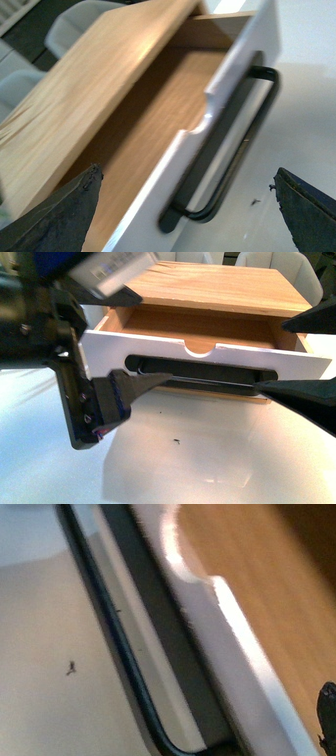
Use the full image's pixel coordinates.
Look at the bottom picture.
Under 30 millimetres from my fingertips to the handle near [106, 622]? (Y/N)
N.
